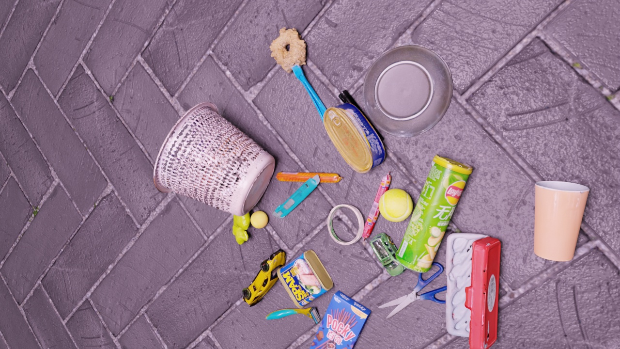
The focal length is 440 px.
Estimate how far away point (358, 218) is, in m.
0.930
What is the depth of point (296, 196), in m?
0.977
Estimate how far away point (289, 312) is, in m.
1.005
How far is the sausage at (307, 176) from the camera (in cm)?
97.2
